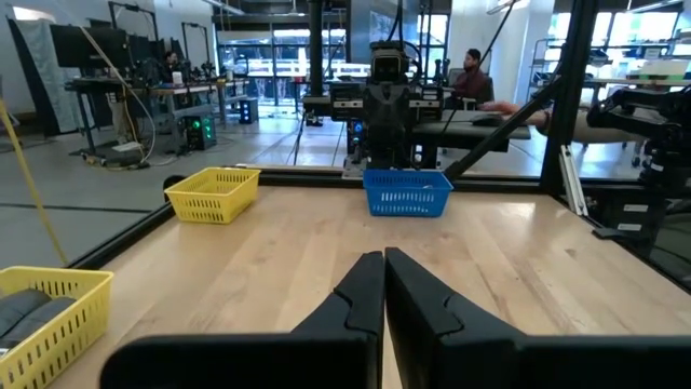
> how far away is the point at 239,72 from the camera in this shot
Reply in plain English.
From the lens, the point at 239,72 is about 425.8 centimeters away.
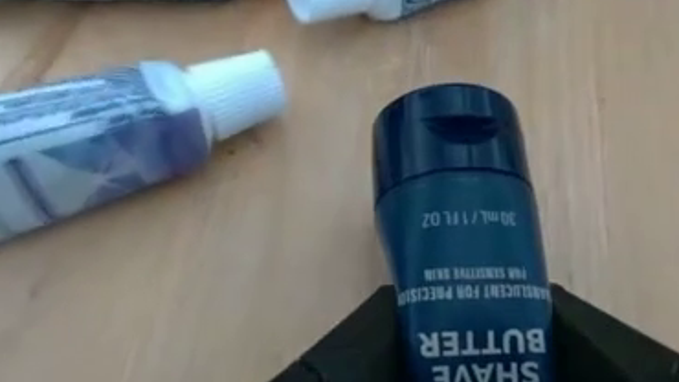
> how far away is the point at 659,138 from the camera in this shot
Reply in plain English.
From the lens, the point at 659,138 is about 14.0 centimeters away.
